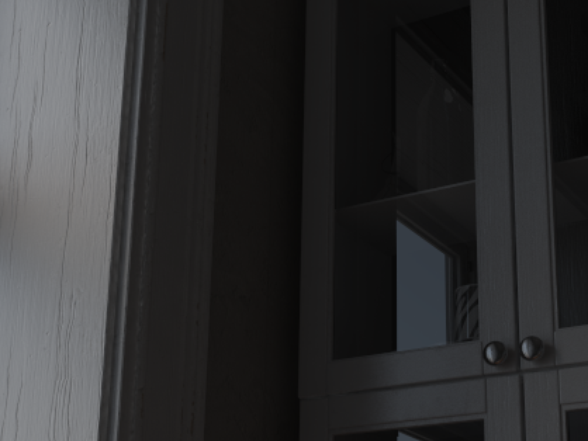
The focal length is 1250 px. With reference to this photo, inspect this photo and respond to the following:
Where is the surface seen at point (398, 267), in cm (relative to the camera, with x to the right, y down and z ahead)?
(18, 8, 211)

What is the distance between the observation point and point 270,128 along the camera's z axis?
91.6 inches

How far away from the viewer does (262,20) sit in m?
2.37

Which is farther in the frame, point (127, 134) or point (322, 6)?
point (322, 6)

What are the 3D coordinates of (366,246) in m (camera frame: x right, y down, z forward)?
(0.12, 0.05, 2.16)

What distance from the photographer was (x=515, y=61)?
2.11 m

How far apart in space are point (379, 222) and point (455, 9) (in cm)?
40

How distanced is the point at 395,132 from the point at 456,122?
0.38 ft

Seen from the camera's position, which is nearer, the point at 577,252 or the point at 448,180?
the point at 577,252

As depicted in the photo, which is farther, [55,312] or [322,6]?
[322,6]

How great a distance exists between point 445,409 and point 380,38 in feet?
2.35

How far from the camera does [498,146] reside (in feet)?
6.81

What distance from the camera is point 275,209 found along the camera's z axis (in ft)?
7.50

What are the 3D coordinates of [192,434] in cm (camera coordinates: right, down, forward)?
(-16, 33, 189)

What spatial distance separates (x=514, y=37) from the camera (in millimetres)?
2131

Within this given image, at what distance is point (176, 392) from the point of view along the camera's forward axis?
188 cm

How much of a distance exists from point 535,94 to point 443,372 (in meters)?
0.48

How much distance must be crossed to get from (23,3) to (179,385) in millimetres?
736

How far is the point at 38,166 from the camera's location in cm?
200

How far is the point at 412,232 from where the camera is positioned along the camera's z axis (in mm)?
2119

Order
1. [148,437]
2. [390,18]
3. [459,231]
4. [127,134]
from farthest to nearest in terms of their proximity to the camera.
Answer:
[390,18] > [459,231] > [127,134] > [148,437]

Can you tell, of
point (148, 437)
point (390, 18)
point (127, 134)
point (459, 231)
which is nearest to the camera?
point (148, 437)

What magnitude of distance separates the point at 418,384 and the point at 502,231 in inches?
11.1
